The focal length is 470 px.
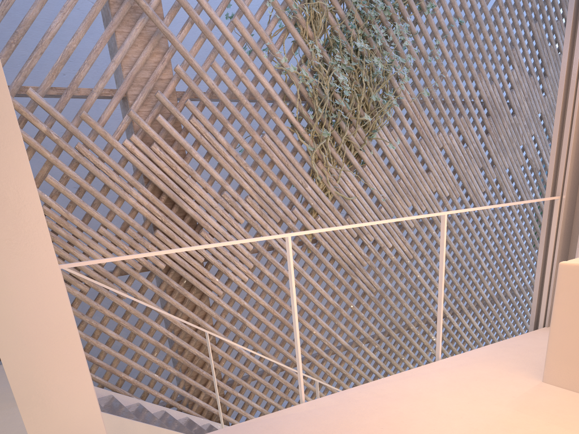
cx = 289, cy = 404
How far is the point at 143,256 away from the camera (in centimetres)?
107

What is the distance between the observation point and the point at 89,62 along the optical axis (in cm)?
202

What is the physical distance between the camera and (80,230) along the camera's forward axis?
7.16ft

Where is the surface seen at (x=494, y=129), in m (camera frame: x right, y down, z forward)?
(1.56, -2.09, 3.55)

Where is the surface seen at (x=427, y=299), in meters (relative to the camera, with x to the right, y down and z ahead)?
(1.09, -0.83, 3.67)

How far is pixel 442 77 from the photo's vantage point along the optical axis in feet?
10.4

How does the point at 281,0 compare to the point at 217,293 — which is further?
the point at 281,0

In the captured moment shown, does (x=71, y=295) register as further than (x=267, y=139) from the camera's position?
Yes

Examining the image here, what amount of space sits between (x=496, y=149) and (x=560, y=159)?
92.8 inches

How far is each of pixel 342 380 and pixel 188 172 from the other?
1.75m

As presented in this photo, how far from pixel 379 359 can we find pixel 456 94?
1896mm

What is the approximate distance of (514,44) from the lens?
342 centimetres

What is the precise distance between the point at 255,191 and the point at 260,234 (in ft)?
0.73

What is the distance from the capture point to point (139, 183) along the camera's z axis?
2.22 metres

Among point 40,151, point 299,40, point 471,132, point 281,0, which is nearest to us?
point 40,151

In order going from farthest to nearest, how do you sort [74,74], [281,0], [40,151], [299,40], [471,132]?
[281,0], [471,132], [74,74], [299,40], [40,151]

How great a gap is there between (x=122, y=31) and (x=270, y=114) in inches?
30.6

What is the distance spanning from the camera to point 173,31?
3397 mm

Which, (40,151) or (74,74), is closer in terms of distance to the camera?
(40,151)

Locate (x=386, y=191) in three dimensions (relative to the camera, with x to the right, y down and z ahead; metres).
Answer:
(0.65, -1.43, 3.12)

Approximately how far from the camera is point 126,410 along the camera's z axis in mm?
2192

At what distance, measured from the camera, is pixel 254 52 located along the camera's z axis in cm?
238

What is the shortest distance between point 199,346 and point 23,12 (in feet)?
8.10
